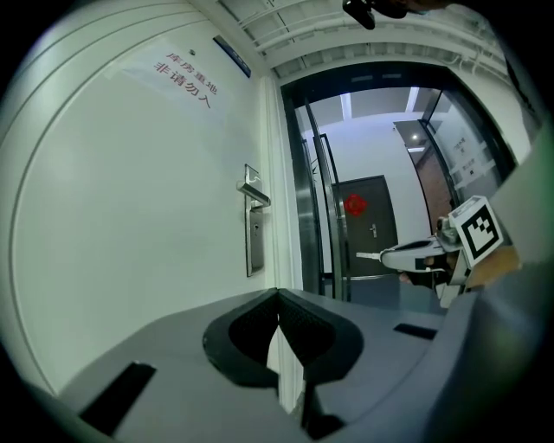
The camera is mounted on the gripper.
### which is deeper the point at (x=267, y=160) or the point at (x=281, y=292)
the point at (x=267, y=160)

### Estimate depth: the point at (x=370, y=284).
approximately 2.24 m

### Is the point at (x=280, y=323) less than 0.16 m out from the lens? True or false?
true

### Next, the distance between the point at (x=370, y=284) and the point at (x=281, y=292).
approximately 3.18 m

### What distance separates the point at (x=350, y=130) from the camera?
approximately 3.05 m

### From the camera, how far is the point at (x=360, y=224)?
approximately 2.75 m

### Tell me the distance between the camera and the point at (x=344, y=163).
approximately 3.03 m

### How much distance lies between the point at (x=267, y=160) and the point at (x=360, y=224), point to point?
approximately 3.04 m

